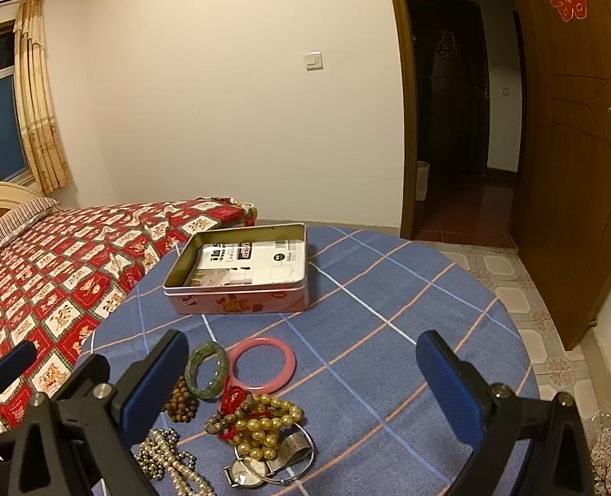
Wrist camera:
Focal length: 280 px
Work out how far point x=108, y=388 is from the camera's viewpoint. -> 6.0 cm.
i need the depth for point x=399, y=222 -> 152.6 cm.
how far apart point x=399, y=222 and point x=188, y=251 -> 133.9 cm.
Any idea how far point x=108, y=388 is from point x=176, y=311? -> 32.2 cm.
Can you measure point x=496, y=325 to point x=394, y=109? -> 124.5 cm.
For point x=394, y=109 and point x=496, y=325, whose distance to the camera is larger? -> Point x=394, y=109.
